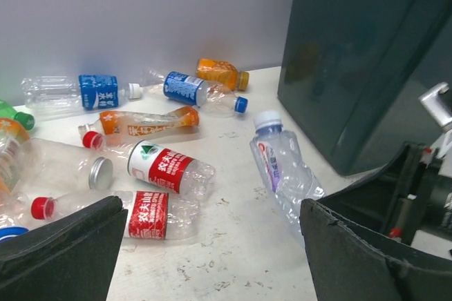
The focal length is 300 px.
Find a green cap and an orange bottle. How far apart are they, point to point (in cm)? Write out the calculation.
Green cap: at (23, 117), depth ≈ 52.2 cm
Orange bottle: at (215, 70), depth ≈ 63.5 cm
Gap across the image ≈ 35.6 cm
Depth gap = 63.5 − 52.2 = 11.3 cm
Total distance = √(gap across the image² + depth gap²) = √(35.6² + 11.3²) = 37.4 cm
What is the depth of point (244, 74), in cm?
66.0
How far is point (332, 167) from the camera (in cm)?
54.8
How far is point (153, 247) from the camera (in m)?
0.423
